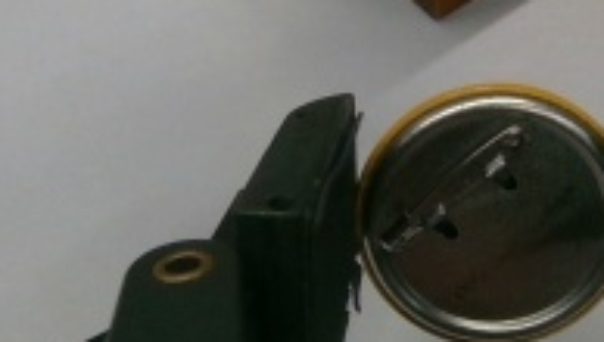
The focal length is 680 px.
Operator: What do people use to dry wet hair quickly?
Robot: a hair dryer
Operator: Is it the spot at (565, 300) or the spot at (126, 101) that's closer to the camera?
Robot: The spot at (565, 300).
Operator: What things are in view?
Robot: dark gripper, pin badge, brown corner of something, pale surface
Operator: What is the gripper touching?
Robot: the edge of a round badge
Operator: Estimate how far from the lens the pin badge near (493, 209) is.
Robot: 94mm.
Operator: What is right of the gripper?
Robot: a round pin badge, back showing
